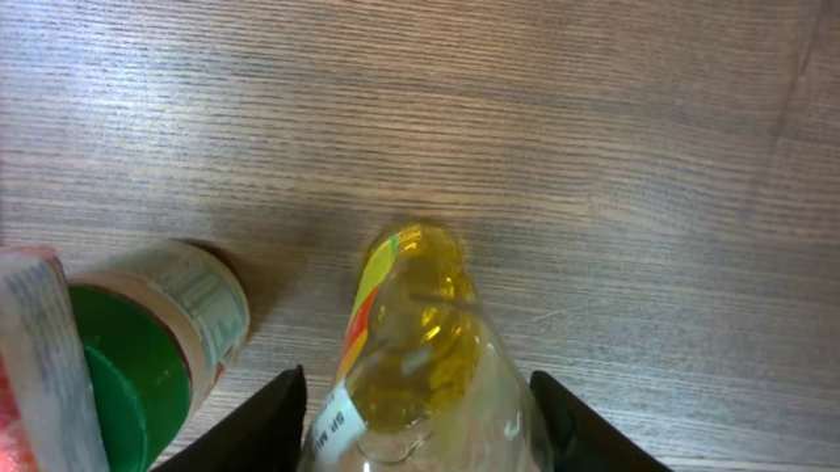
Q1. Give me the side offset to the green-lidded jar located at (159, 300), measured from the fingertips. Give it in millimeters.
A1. left 84

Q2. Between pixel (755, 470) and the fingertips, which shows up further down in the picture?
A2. pixel (755, 470)

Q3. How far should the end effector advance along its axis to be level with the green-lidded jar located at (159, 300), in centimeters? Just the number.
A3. 4.5

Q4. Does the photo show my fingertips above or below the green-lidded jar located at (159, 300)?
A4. below

